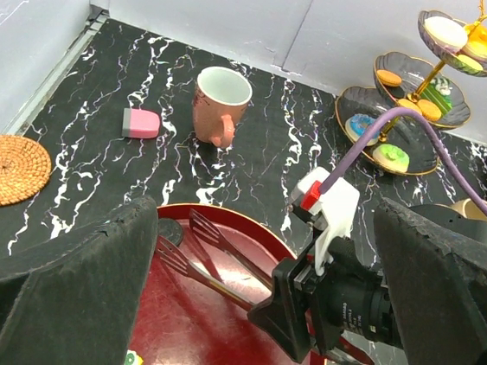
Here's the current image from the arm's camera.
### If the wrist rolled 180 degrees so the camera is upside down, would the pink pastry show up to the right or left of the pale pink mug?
right

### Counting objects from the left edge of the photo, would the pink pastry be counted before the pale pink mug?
yes

